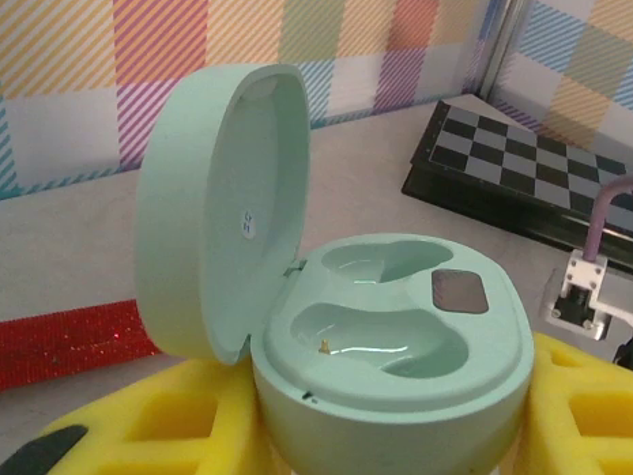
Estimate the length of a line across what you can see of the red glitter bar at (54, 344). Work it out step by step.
True span ≈ 3.7 cm
Edges: (48, 314), (61, 376)
Span in the image = √((61 - 48)² + (376 - 314)²) = 63 px
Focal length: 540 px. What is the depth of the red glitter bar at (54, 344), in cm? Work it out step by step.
Distance = focal length × true span / span in the image = 540 × 3.7 / 63 = 31.7 cm
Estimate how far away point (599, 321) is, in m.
0.315
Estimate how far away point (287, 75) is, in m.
0.089
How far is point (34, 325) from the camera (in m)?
0.312
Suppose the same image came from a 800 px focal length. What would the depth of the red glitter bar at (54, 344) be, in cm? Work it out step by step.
Distance = focal length × true span / span in the image = 800 × 3.7 / 63 = 47.0 cm
